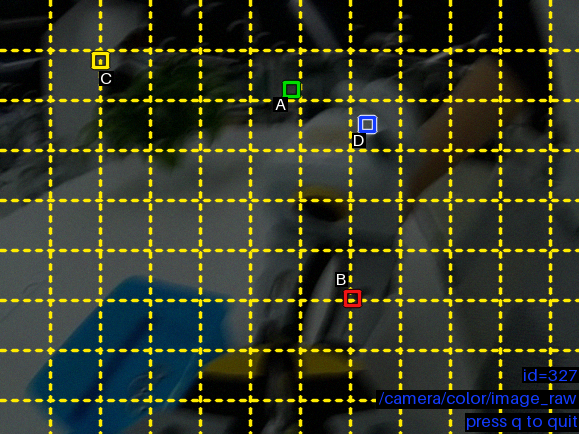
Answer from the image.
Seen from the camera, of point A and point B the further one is point A.
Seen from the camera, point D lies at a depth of 122 millimetres.
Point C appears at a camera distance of 2159 millimetres.
